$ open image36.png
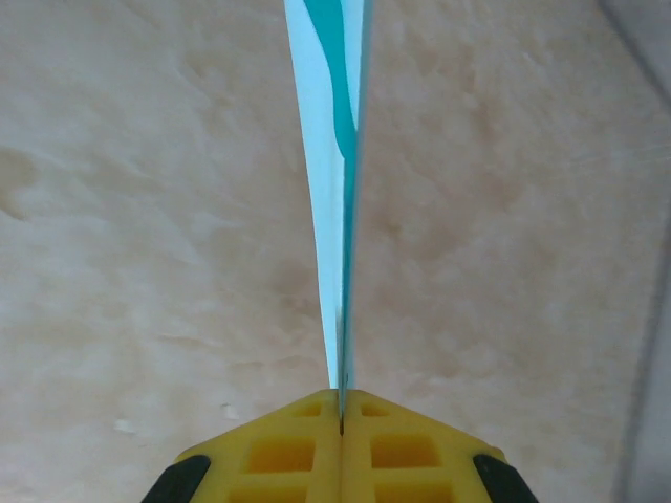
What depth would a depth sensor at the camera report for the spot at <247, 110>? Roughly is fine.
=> about 231 mm
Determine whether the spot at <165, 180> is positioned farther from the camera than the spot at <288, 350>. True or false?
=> false
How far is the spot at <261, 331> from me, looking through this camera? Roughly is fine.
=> about 233 mm
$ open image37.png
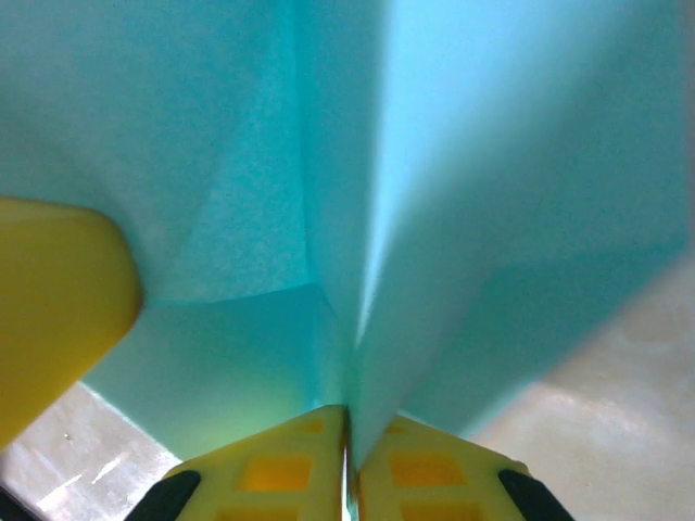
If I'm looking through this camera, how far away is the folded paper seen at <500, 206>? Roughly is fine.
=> about 97 mm
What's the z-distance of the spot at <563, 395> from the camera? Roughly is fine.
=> about 103 mm
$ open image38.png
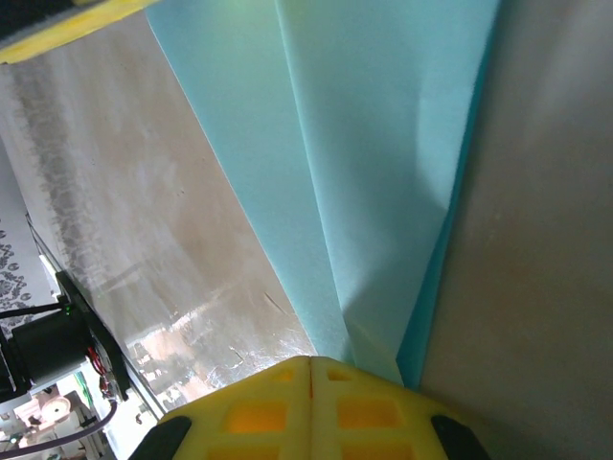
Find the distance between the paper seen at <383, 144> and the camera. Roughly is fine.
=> about 64 mm
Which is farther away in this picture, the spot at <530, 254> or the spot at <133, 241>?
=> the spot at <133, 241>
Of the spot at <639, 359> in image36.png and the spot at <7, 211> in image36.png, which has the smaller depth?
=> the spot at <7, 211> in image36.png
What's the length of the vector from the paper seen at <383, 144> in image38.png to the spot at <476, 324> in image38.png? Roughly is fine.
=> about 34 mm
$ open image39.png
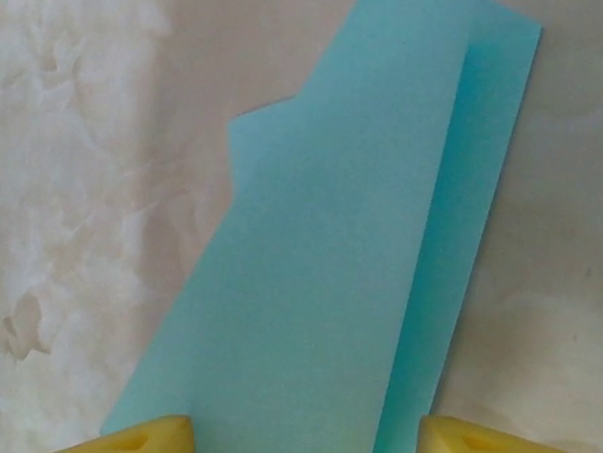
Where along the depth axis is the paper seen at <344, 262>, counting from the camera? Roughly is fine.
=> about 90 mm
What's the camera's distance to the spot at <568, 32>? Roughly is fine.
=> about 88 mm
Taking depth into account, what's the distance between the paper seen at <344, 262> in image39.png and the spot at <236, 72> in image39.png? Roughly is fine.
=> about 70 mm
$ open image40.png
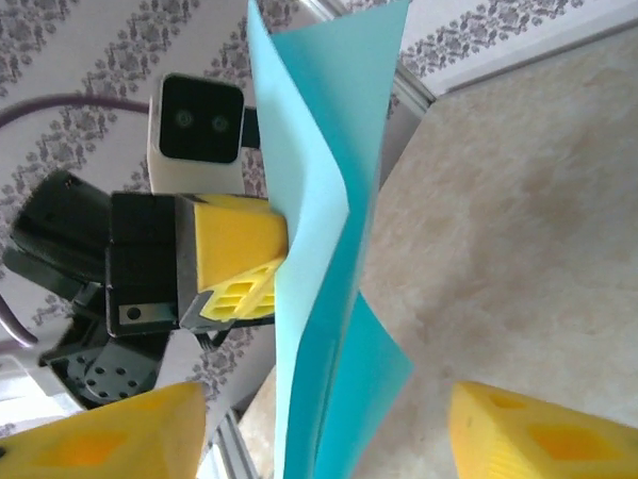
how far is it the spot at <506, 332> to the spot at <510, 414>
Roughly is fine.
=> about 357 mm
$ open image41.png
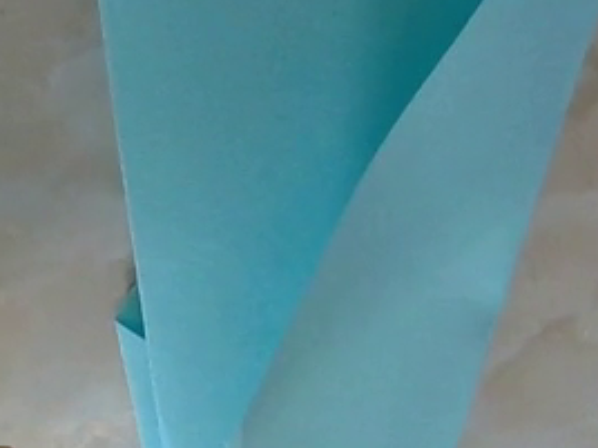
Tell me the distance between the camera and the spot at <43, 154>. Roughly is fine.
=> about 114 mm
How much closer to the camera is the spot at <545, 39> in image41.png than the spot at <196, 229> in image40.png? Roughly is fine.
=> 40 mm
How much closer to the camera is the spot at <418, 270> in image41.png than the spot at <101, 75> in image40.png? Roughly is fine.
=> 559 mm
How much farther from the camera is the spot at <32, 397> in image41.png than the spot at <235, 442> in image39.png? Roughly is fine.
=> 29 mm
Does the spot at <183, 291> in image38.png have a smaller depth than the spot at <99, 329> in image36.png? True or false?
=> true
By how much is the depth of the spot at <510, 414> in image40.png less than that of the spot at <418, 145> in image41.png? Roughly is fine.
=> 32 mm
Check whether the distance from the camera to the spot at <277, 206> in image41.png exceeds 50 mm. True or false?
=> true
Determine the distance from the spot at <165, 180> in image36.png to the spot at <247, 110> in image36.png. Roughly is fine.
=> about 62 mm
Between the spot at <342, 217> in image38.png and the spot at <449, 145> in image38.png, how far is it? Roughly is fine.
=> about 26 mm
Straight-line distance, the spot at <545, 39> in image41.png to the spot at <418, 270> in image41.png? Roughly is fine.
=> about 34 mm
